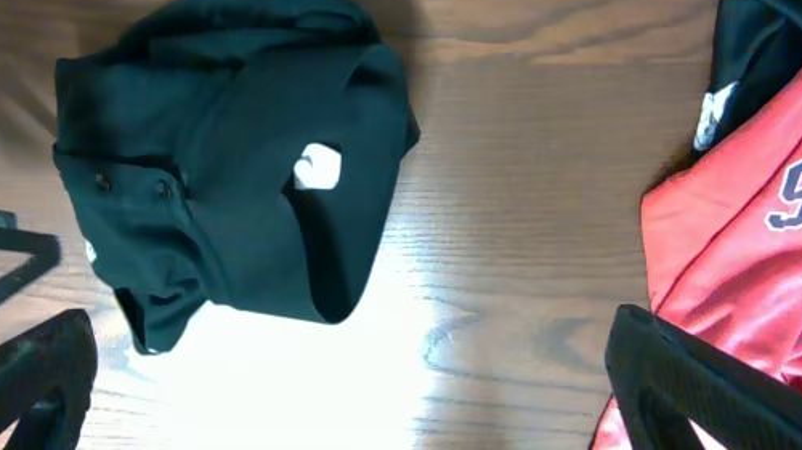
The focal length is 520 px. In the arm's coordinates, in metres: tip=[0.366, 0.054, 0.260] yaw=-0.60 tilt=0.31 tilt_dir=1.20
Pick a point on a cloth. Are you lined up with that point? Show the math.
Cloth: at (252, 74)
Where the gripper would land: (373, 170)
Gap right in the image ≈ -0.070 m
Gap up in the image ≈ 0.056 m
Image right, in the arm's axes = (cos(yaw), sin(yaw)) = (cos(-0.60), sin(-0.60)) = (0.825, -0.565)
Image up, in the arm's axes = (-sin(yaw), cos(yaw)) = (0.565, 0.825)
Move = gap right * image right + gap up * image up = -0.070 * (0.825, -0.565) + 0.056 * (0.565, 0.825) = (-0.026, 0.086) m
Target = tip + move = (0.366, 0.054) + (-0.026, 0.086) = (0.340, 0.140) m
Length of the move = sqrt((-0.026)^2 + 0.086^2) = 0.090 m
Lined up (within 0.02 m)? 0.090 >= 0.02, so no
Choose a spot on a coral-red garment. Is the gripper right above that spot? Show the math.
Coral-red garment: at (748, 282)
Where the gripper would land: (373, 170)
Gap right in the image ≈ 0.246 m
Gap up in the image ≈ -0.074 m
Image right, in the arm's axes = (cos(yaw), sin(yaw)) = (cos(-0.60), sin(-0.60)) = (0.825, -0.565)
Image up, in the arm's axes = (-sin(yaw), cos(yaw)) = (0.565, 0.825)
Move = gap right * image right + gap up * image up = 0.246 * (0.825, -0.565) + (-0.074) * (0.565, 0.825) = (0.161, -0.200) m
Target = tip + move = (0.366, 0.054) + (0.161, -0.200) = (0.527, -0.146) m
Length of the move = sqrt(0.161^2 + (-0.200)^2) = 0.257 m
Lined up (within 0.02 m)? 0.257 >= 0.02, so no
